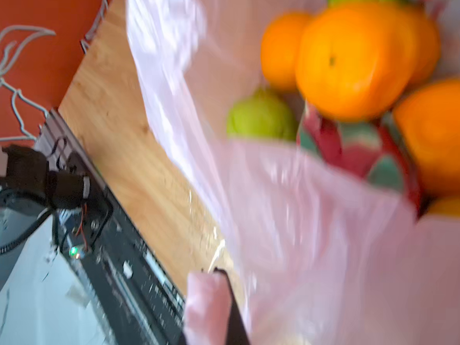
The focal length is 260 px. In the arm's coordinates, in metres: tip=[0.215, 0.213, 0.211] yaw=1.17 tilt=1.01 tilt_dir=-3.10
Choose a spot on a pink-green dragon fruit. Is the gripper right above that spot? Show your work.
Pink-green dragon fruit: pixel (352, 147)
Going straight down, the gripper lands at: (334, 272)
Error right in the image ≈ 0.045 m
Error up in the image ≈ 0.073 m
Image right, in the arm's axes = (cos(yaw), sin(yaw)) = (cos(1.17), sin(1.17)) = (0.390, 0.921)
Image up, in the arm's axes = (-sin(yaw), cos(yaw)) = (-0.921, 0.390)
Move = error right × image right + error up × image up = 0.045 × (0.390, 0.921) + 0.073 × (-0.921, 0.390) = (-0.050, 0.070) m
Target = tip + move = (0.215, 0.213) + (-0.050, 0.070) = (0.165, 0.283) m
Length of the move = √((-0.050)² + 0.070²) = 0.086 m
Lined up (within 0.02 m)? 0.086 ≥ 0.02, so no
